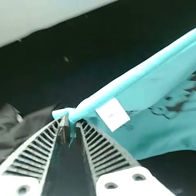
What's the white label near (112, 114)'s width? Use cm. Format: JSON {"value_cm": 1.6}
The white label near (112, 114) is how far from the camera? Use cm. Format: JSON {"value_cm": 12.9}
